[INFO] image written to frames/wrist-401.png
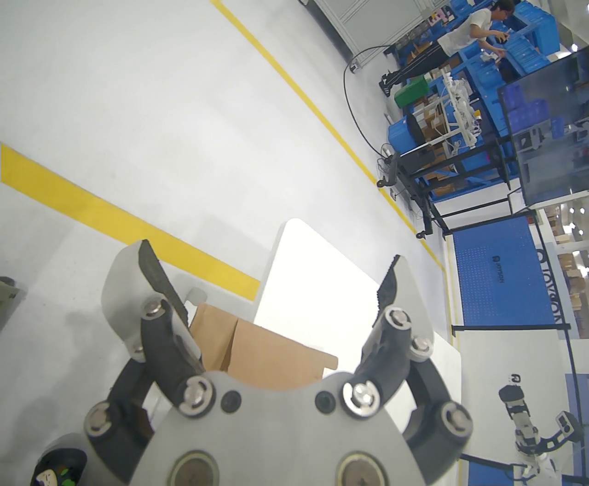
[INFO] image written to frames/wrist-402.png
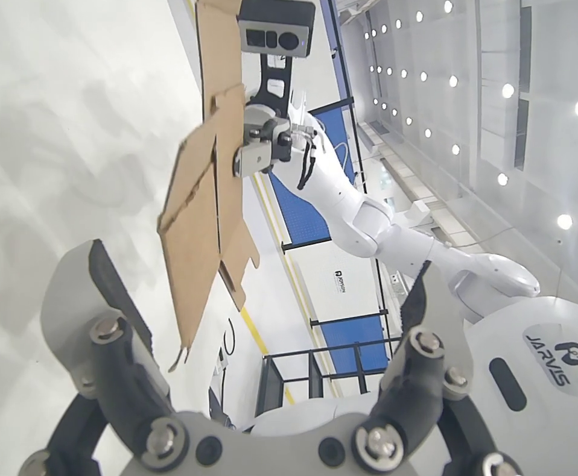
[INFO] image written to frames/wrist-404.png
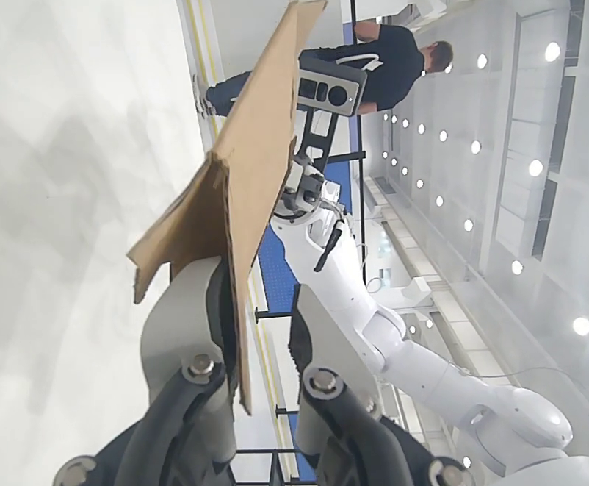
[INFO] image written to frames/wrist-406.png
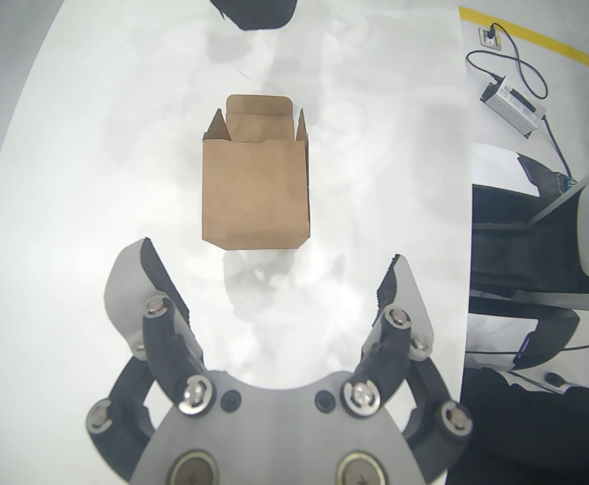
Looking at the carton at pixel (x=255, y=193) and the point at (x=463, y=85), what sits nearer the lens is the carton at pixel (x=255, y=193).
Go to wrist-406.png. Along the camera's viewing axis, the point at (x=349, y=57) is 0.28 m out.
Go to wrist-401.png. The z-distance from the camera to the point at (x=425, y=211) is 2.57 m.
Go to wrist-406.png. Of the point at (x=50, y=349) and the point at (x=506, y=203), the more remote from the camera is the point at (x=506, y=203).
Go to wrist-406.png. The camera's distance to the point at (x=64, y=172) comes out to 0.24 m.
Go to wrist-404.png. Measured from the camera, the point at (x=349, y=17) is 2.86 m away.
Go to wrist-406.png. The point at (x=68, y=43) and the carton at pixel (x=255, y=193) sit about 0.37 m from each other.
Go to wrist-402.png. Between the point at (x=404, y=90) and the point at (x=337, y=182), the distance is 6.91 m.
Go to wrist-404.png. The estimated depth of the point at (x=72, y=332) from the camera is 0.25 m.
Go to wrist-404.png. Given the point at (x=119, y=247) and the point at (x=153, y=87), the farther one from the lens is the point at (x=153, y=87).
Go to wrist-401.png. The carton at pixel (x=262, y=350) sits 0.26 m from the camera.
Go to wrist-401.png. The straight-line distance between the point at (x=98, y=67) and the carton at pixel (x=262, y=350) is 1.12 m.
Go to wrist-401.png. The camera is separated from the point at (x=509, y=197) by 2.30 m.
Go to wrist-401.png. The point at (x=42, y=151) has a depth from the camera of 0.60 m.
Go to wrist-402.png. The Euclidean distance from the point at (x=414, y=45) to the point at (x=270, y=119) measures 6.88 m.
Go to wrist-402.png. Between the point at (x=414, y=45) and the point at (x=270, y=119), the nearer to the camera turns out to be the point at (x=270, y=119).
